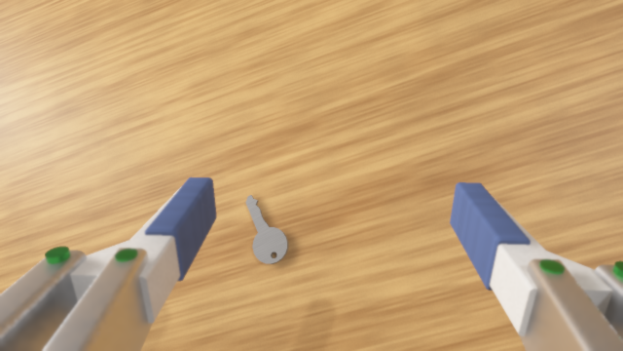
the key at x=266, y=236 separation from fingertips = 0.122 metres
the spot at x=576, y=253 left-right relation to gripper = right
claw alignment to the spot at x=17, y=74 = 0.262 metres to the left, then 0.007 metres up
